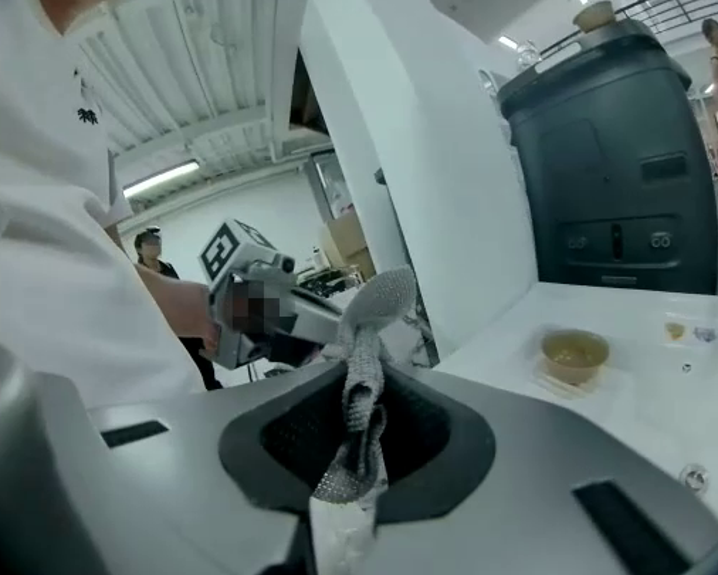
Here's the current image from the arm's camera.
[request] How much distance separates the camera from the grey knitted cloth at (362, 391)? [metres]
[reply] 0.093
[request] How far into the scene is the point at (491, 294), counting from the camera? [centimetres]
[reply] 39.2
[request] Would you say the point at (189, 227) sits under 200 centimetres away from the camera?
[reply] No
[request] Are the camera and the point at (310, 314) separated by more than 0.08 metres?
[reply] Yes
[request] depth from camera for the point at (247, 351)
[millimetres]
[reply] 201
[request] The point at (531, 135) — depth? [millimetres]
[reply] 405
